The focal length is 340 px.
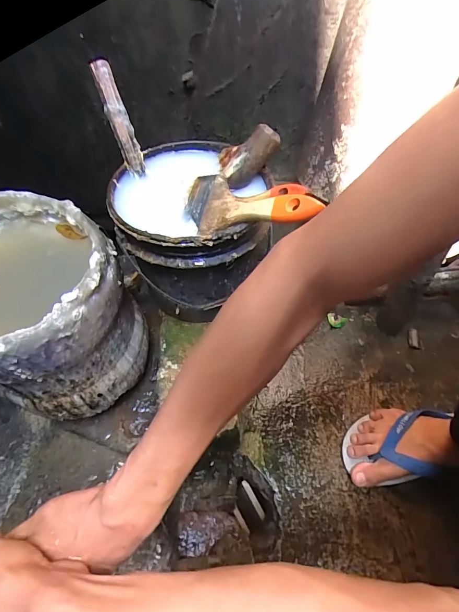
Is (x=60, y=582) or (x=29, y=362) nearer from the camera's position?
(x=60, y=582)

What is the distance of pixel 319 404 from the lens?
0.534 m

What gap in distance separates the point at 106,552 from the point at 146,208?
348 millimetres

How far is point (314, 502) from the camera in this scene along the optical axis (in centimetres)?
45.8

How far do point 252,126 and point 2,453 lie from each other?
0.665 m

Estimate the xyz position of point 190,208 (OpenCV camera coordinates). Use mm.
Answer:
(-46, -115, 403)

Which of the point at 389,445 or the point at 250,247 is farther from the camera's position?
the point at 389,445

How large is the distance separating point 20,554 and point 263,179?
1.447 ft

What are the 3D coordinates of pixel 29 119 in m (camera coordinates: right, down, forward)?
(-0.295, -0.275, 0.505)

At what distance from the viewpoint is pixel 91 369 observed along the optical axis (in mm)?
465

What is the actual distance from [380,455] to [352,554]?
0.415ft

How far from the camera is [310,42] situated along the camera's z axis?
0.442m

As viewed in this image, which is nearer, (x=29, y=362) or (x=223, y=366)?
(x=223, y=366)

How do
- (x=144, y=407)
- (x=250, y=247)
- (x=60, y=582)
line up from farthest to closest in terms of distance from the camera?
1. (x=144, y=407)
2. (x=250, y=247)
3. (x=60, y=582)

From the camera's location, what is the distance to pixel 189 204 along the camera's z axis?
1.329 ft

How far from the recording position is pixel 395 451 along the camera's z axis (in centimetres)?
46.1

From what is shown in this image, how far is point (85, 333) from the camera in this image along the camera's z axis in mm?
398

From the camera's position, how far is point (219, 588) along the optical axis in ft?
0.688

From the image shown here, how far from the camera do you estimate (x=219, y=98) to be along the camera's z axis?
19.47 inches

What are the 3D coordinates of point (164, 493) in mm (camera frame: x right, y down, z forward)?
(-52, 149, 270)

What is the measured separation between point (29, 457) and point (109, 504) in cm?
38.6

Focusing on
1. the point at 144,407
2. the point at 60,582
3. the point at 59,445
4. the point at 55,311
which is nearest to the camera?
the point at 60,582

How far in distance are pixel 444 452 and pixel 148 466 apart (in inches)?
15.18
